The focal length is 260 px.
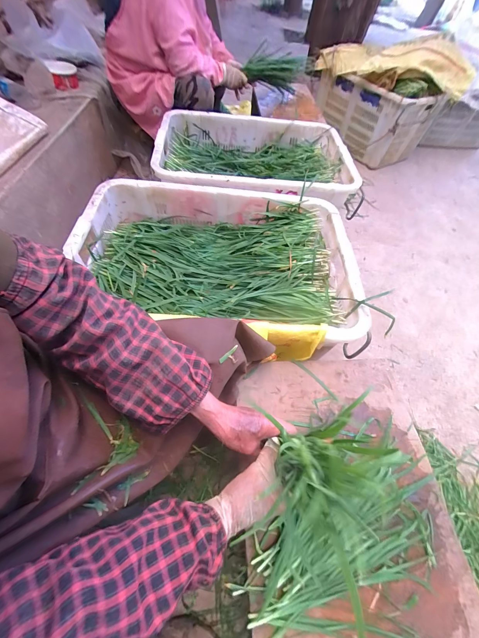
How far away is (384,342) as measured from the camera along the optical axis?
0.966 metres

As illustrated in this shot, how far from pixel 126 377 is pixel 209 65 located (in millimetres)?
1156

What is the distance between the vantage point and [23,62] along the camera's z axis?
95.9 cm

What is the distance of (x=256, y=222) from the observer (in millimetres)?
816

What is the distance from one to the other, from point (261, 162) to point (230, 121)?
0.184m

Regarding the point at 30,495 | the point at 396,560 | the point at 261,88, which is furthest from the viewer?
the point at 261,88

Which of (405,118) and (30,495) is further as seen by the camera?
(405,118)

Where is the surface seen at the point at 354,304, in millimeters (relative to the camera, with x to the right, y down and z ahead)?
(262, -34, 601)

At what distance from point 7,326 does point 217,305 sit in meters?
0.425

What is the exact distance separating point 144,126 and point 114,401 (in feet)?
3.842

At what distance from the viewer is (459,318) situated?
1.066 meters

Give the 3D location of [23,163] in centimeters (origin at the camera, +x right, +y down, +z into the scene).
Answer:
(-62.3, -44.9, 76.0)

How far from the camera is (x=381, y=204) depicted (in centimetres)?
143.2

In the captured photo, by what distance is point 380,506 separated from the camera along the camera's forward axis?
441mm

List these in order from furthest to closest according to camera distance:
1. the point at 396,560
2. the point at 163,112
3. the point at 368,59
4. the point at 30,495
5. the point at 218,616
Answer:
the point at 368,59
the point at 163,112
the point at 218,616
the point at 396,560
the point at 30,495

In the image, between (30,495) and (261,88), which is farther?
(261,88)

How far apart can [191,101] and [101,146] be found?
45.8 cm

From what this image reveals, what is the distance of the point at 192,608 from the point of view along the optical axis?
559mm

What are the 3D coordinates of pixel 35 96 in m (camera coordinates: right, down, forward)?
(-0.720, -0.787, 0.930)

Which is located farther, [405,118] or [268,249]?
[405,118]

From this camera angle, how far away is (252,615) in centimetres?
36.2

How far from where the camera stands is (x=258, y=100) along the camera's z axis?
1.153 m

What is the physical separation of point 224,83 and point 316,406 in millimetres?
1261
